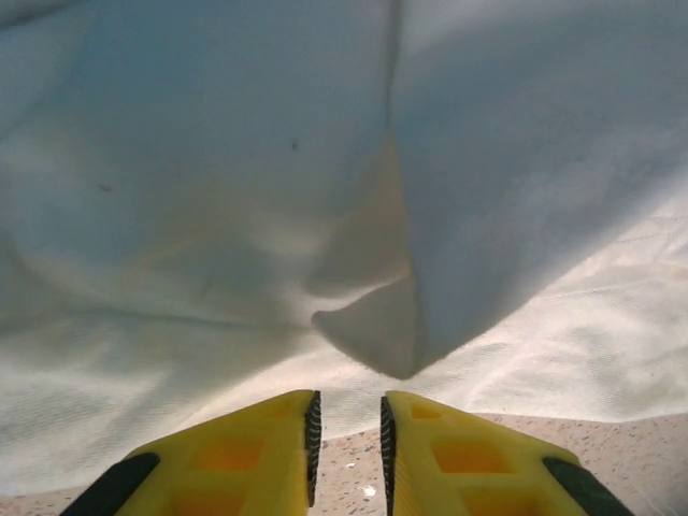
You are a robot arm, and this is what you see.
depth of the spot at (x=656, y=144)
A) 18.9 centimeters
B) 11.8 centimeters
B
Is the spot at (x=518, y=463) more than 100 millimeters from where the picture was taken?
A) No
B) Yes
A
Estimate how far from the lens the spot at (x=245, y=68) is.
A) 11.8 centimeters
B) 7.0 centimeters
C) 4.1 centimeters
B
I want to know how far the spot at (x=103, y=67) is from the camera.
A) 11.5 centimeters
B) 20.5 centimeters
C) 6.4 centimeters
C
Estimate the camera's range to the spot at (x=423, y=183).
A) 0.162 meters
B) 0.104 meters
B
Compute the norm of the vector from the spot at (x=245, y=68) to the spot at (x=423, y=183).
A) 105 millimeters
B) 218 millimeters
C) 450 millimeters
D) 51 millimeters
D
